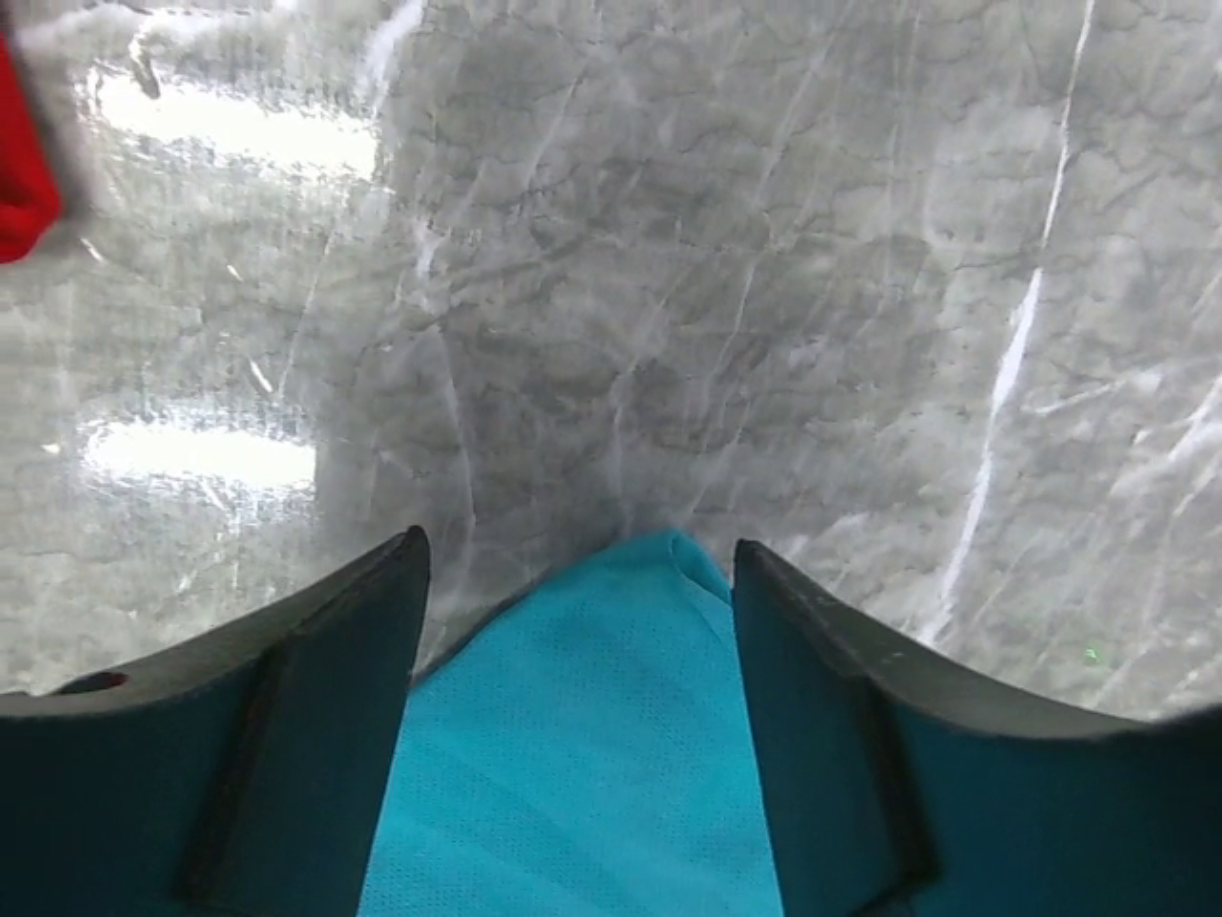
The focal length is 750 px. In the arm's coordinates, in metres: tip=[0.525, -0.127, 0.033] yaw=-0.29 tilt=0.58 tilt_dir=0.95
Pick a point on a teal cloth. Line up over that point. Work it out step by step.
Teal cloth: at (575, 778)
Going straight down, the gripper lands at: (566, 520)
Gap right in the picture: about 0.002 m
Gap up in the picture: about -0.073 m
Picture right, in the arm's axes = (cos(yaw), sin(yaw)) = (cos(-0.29), sin(-0.29)) = (0.958, -0.286)
Picture up, in the arm's axes = (-sin(yaw), cos(yaw)) = (0.286, 0.958)
Move = gap right * picture right + gap up * picture up = 0.002 * (0.958, -0.286) + (-0.073) * (0.286, 0.958) = (-0.019, -0.071) m
Goal = tip + move = (0.525, -0.127) + (-0.019, -0.071) = (0.506, -0.198) m
Distance to move = sqrt((-0.019)^2 + (-0.071)^2) = 0.073 m
Lined up before the move (within 0.02 m)? 0.073 >= 0.02, so no
